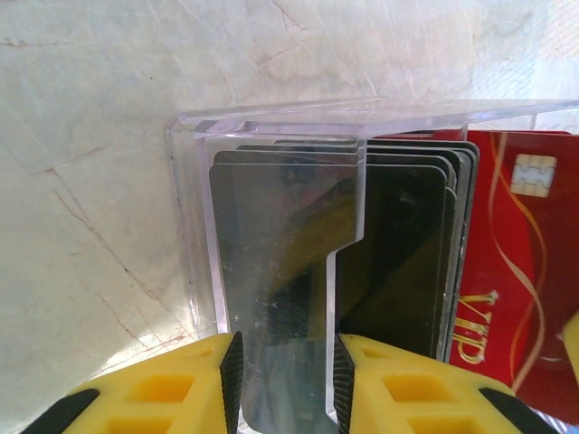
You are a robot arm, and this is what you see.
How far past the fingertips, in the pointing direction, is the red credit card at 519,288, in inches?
0.7 inches.
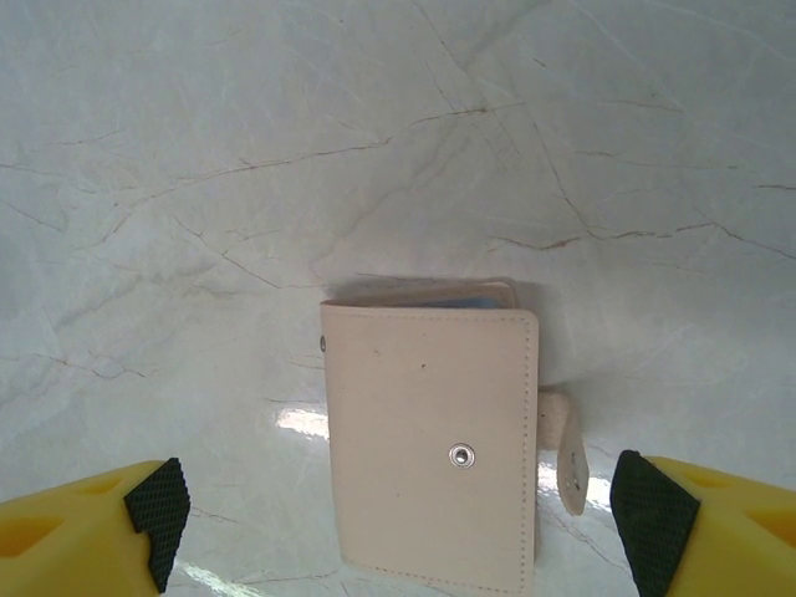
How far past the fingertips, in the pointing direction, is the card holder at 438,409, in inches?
2.7 inches.
